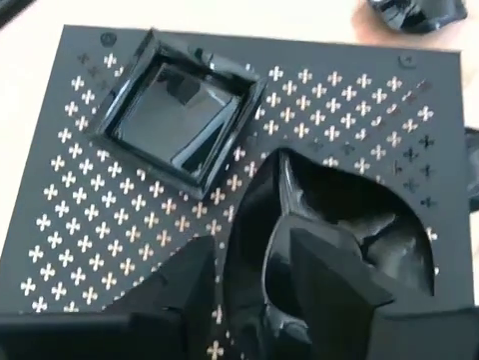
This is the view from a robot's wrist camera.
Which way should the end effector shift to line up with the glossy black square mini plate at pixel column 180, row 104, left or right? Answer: left
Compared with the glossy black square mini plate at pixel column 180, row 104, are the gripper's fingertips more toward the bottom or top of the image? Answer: bottom
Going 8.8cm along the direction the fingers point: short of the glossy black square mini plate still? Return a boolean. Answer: false
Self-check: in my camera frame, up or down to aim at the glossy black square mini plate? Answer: up
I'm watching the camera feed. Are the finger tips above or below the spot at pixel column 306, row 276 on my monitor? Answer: above
